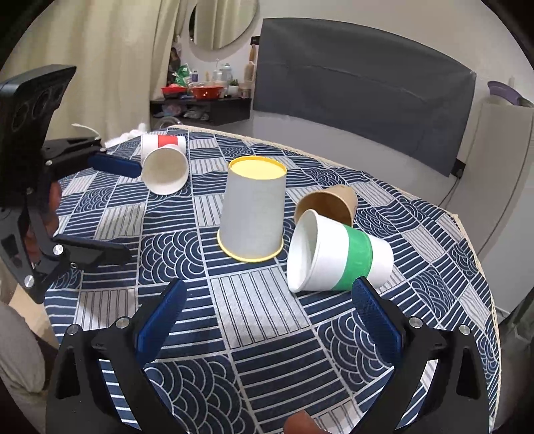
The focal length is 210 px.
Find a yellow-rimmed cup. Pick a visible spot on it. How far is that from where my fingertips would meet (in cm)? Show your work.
Where the fingertips would meet: pixel (267, 278), depth ≈ 12.9 cm
Yellow-rimmed cup: pixel (249, 235), depth ≈ 19.4 cm
Forward = object depth − fingertip depth = 19.4 − 12.9 = 6.5 cm
Right of the fingertips ≈ -1.7 cm
Down from the fingertips ≈ -2.3 cm
Straight-line distance = √(forward² + right² + down²) = √(6.5² + (-1.7)² + (-2.3)²) = 7.1 cm
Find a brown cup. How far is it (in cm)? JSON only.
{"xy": [336, 202], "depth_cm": 21.9}
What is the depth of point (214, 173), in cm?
35.4
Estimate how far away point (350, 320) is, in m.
0.164
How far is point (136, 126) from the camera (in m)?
1.010
